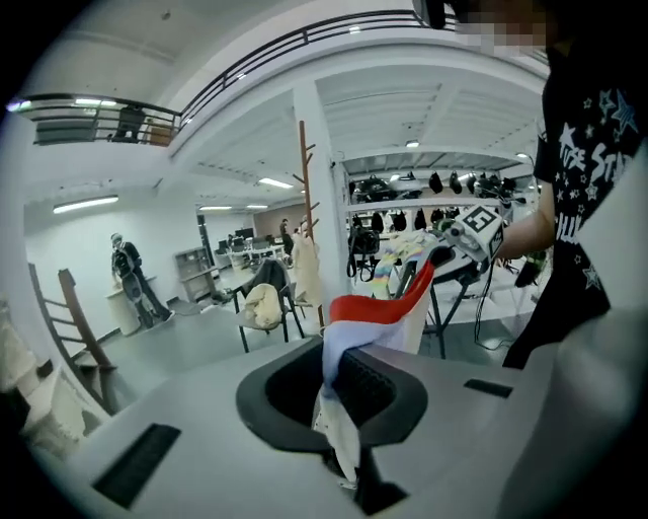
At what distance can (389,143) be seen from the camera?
2.504 meters

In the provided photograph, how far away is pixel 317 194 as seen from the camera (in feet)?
3.831

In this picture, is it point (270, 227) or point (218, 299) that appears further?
point (270, 227)

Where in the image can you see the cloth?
(375, 310)

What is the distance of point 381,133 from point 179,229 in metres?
4.581

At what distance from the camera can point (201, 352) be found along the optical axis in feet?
3.983

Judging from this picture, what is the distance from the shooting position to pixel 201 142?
1.342 metres

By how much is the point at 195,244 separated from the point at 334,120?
12.797 ft

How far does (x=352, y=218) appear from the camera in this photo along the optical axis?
1.831 meters

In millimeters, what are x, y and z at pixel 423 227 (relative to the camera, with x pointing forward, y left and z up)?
(1585, -1189, 397)

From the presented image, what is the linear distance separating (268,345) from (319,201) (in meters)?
1.379

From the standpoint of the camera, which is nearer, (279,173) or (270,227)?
(279,173)

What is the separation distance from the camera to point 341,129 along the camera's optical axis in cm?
207.5

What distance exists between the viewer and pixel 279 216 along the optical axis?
459.9cm

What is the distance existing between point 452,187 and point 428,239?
4.531 feet

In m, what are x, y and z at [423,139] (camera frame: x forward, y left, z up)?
(1.941, -1.753, 2.109)

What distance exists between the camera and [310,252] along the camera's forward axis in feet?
3.113

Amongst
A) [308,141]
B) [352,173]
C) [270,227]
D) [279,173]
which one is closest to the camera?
[308,141]
